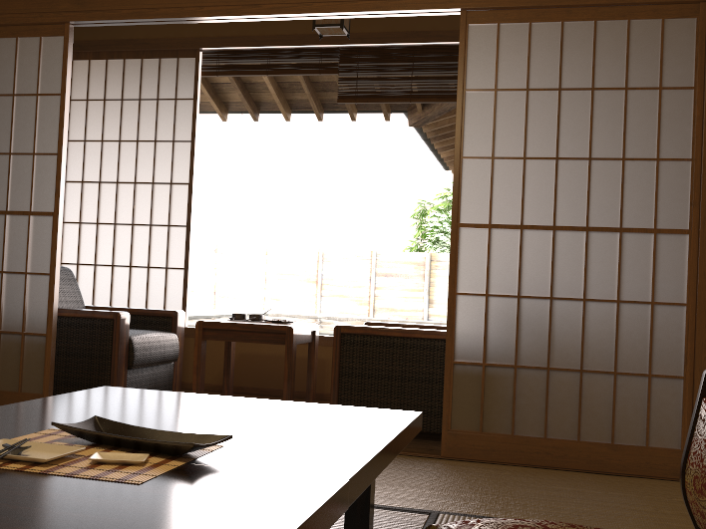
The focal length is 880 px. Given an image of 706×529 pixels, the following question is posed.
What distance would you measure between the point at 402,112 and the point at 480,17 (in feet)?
11.7

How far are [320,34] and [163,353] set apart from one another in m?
1.98

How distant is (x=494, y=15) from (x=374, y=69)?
1930 millimetres

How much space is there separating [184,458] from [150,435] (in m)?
0.15

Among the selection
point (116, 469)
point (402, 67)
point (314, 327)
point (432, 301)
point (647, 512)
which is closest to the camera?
point (116, 469)

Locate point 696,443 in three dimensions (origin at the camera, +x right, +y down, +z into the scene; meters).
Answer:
(0.79, 0.41, 2.07)

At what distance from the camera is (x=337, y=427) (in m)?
2.14

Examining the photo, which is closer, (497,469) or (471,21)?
(497,469)

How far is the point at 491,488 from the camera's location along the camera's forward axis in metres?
3.23

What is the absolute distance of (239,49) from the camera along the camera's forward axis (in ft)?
19.3

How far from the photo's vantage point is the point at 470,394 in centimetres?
647

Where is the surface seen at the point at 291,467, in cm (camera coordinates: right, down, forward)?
(-11, 38, 163)

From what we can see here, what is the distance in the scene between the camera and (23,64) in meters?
7.92

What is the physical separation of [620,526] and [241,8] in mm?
2721

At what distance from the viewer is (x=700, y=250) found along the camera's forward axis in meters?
3.61

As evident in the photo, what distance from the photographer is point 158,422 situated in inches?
81.1

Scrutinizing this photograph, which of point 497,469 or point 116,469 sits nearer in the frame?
point 116,469

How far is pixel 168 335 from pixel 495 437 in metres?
2.15

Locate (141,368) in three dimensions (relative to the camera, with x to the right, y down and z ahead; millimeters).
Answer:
(-1160, 567, 4786)

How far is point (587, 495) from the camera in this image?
10.6ft

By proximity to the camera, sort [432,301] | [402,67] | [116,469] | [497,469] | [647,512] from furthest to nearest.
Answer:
[432,301], [402,67], [497,469], [647,512], [116,469]

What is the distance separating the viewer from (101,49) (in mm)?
6041

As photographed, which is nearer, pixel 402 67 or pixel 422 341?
pixel 422 341
